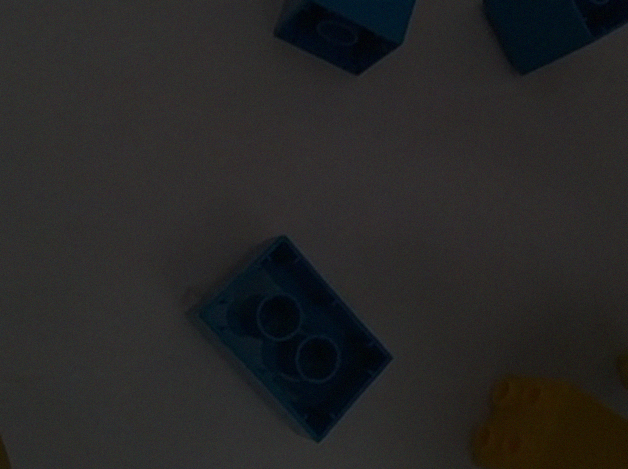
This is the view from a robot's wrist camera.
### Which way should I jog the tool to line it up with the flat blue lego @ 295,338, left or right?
left

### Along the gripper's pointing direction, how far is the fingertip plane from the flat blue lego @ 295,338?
9.3 centimeters

